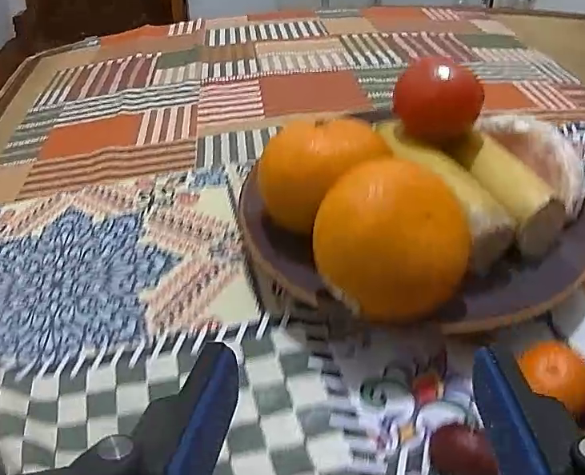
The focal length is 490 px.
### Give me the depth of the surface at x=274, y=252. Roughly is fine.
I'd say 9 inches.

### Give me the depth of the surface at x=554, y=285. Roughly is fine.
I'd say 8 inches.

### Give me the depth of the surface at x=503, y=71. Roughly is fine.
I'd say 36 inches.

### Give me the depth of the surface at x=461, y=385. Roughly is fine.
I'd say 8 inches.

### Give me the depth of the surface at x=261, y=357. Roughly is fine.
I'd say 8 inches.

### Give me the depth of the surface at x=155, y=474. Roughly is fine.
I'd say 3 inches.

